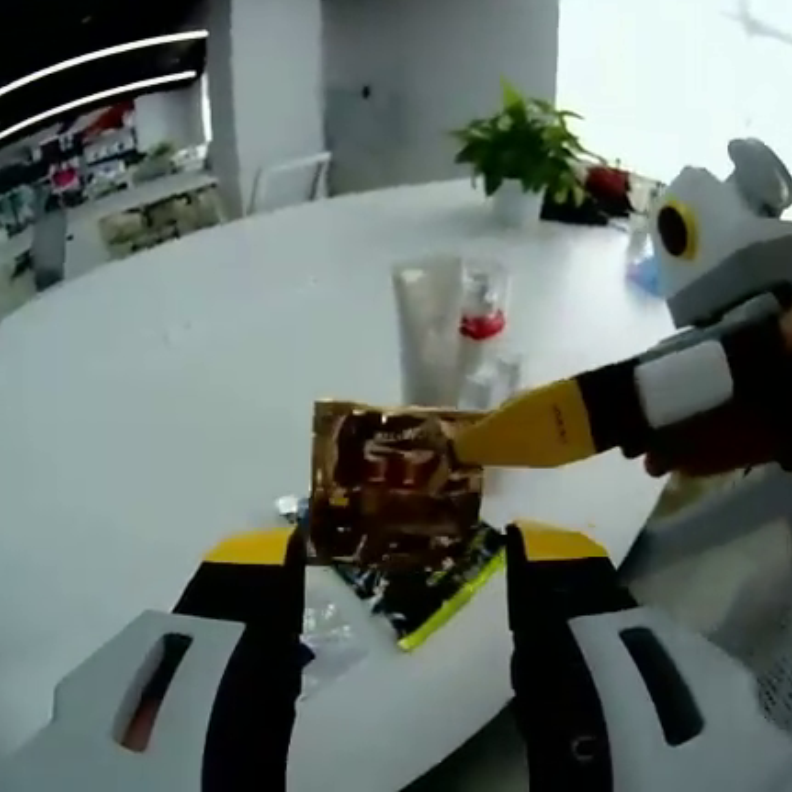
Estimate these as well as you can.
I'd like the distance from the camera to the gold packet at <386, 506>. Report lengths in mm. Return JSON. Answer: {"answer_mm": 130}
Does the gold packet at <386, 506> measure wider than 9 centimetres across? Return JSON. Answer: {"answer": false}
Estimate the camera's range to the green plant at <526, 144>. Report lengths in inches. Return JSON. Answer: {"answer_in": 31.9}
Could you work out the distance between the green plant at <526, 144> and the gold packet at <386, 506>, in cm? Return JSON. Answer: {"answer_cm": 95.9}
